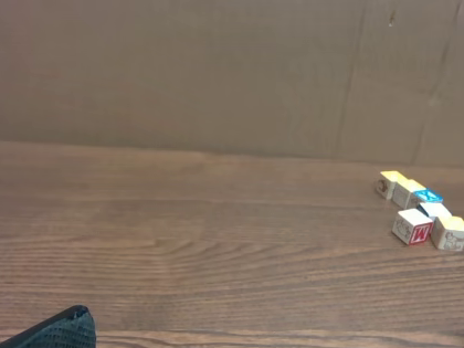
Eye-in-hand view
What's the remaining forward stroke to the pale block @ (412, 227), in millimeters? 289 mm more.
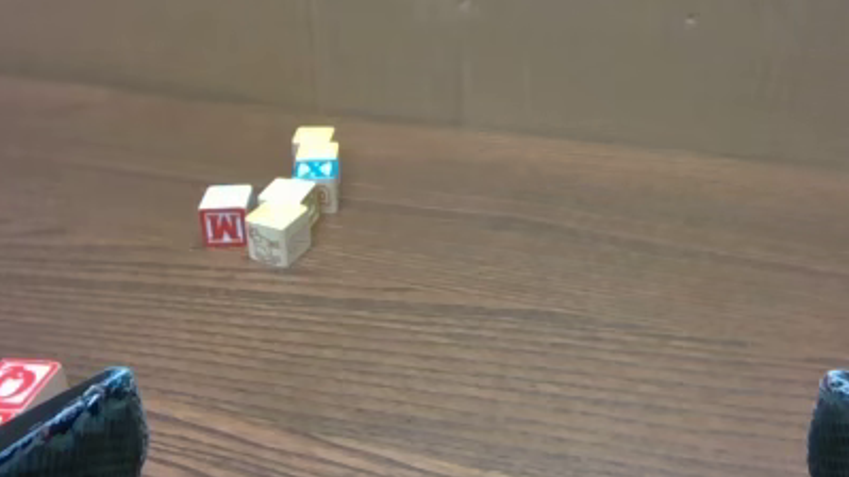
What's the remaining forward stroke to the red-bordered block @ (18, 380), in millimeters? 164 mm more.
